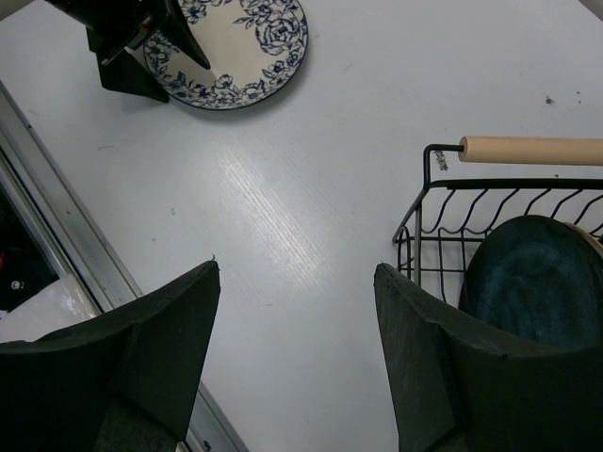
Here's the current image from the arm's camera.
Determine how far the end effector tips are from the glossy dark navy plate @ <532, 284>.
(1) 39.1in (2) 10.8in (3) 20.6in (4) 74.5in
2
